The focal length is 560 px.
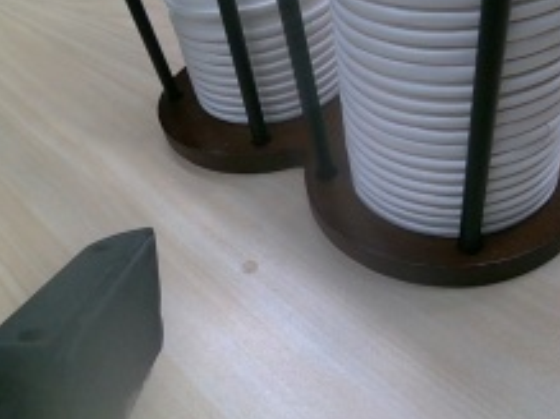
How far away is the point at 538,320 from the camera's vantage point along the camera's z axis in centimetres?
16.5

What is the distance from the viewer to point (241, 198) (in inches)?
9.18

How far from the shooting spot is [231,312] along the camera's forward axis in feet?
0.63

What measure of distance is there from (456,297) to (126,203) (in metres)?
0.14

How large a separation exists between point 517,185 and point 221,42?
127 millimetres

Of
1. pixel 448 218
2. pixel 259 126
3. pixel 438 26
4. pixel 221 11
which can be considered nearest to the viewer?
pixel 438 26

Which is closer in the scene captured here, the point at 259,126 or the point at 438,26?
the point at 438,26

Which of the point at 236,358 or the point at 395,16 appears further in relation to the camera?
the point at 236,358

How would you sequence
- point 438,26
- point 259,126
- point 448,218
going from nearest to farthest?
point 438,26
point 448,218
point 259,126

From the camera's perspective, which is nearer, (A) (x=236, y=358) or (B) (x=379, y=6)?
(B) (x=379, y=6)

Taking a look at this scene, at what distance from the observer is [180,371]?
0.18 meters

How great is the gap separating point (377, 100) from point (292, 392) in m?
0.09

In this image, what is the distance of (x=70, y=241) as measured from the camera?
235mm

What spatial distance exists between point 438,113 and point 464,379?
7.6 cm

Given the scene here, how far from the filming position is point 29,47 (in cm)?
38.6

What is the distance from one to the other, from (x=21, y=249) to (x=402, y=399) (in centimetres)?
16.8

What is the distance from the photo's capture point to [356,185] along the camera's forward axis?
0.20m

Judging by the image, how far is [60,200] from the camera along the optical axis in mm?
257

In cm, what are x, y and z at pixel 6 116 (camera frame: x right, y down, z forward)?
(-15.3, -5.2, 32.3)

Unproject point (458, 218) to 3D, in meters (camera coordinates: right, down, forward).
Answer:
(0.057, 0.003, 0.174)

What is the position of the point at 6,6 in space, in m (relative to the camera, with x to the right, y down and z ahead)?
(-0.213, -0.159, 0.451)

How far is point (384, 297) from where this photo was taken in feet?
0.60
